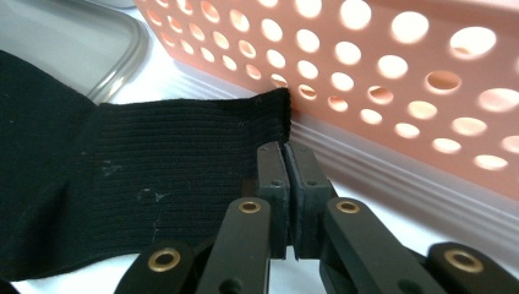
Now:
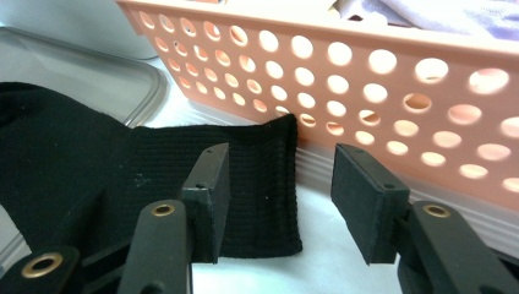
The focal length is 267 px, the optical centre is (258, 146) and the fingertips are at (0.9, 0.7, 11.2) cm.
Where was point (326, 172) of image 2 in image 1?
[322, 150]
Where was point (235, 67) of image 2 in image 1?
[225, 25]
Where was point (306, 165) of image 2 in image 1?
[301, 142]
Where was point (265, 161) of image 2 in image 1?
[258, 140]
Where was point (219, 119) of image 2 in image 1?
[208, 84]
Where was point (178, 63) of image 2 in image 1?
[158, 15]
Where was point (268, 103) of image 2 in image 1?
[263, 70]
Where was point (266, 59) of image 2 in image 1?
[262, 16]
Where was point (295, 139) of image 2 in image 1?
[290, 114]
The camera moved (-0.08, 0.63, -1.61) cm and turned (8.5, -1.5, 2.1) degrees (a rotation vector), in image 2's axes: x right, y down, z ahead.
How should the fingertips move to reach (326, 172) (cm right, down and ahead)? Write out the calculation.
Same point in image 1: (322, 150)
Lens distortion: small
With the camera's turn undone = (322, 150) rotated by (-8.5, 1.5, -2.1) degrees = (331, 188)
Disparity in y = 188 - 172 = 16 px
Pixels from centre = 188 - 146 = 42 px
Depth = (focal length × move down - pixels from centre × move ahead) / disparity = (267 × 0.63 - 42 × (-1.61)) / 16 = (168.21 - (-67.62)) / 16 = 235.83 / 16 = 14.7 cm
Right of the camera = (x - centre x) × depth / focal length = (326 - 258) × 14.7 / 267 = 3.7 cm
Down from the camera = (y - centre y) × depth / focal length = (172 - 146) × 14.7 / 267 = 1.4 cm
From the fingertips = (right, down, depth) - fingertips = (3.7, 1.4, 14.7) - (0.9, 0.7, 11.2) = (2.8, 0.7, 3.5) cm
Would the fingertips close on that exact spot? no
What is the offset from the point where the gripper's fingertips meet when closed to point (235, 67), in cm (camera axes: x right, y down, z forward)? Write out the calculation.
Same point in image 1: (225, 25)
Lens distortion: small
With the camera's turn undone = (225, 25) rotated by (-8.5, 1.5, -2.1) degrees = (230, 71)
Disparity in x = 230 - 235 = -5 px, too small to triangulate
Estimated depth ≈ 13.6 cm
Right of the camera = (x - centre x) × depth / focal length = (235 - 258) × 13.6 / 267 = -1.2 cm
Down from the camera = (y - centre y) × depth / focal length = (67 - 146) × 13.6 / 267 = -4.0 cm
From the fingertips = (right, down, depth) - fingertips = (-1.2, -4.0, 13.6) - (0.9, 0.7, 11.2) = (-2.1, -4.7, 2.4) cm
Would the fingertips close on that exact spot? no
